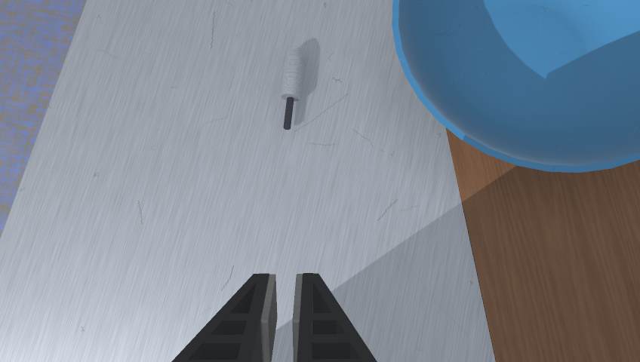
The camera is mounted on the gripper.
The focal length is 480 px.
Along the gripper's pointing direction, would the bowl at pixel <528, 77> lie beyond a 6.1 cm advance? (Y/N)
Y
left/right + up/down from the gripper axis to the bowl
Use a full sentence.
For a straight-on approach to the bowl, shift the end effector 12.1 cm to the right and 5.1 cm up.
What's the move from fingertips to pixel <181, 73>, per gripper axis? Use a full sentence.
Along the gripper's own axes, pixel <181, 73> is offset from the fingertips by 6.9 cm to the left, 5.1 cm up and 15.5 cm forward.
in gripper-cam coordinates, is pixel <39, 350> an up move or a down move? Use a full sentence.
For the jaws to point directly at pixel <39, 350>, the camera frame direction is down.
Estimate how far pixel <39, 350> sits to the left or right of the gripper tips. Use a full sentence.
Compared with the fingertips, pixel <39, 350> sits off to the side by 13.6 cm to the left.
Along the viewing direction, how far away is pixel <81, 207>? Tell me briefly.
The depth of pixel <81, 207> is 26.7 cm.
